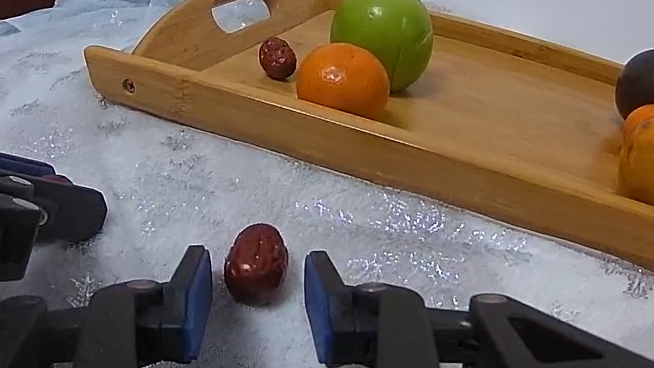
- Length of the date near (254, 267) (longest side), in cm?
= 2.7
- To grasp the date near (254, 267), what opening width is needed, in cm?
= 1.9
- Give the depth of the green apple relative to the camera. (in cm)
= 27.7
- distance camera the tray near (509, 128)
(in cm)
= 27.2
